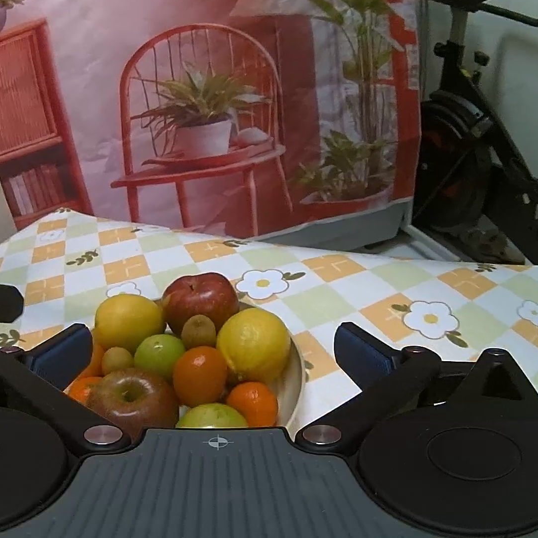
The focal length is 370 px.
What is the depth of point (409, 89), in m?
0.97
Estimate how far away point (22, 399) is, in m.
0.06
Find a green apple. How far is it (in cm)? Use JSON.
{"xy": [209, 415], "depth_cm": 19.9}
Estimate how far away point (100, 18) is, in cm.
70.4
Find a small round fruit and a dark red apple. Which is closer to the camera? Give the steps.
Small round fruit: pixel (201, 370), depth ≈ 22.7 cm
Dark red apple: pixel (206, 294), depth ≈ 29.1 cm
Compare the depths: 22.7 < 29.1
Answer: small round fruit
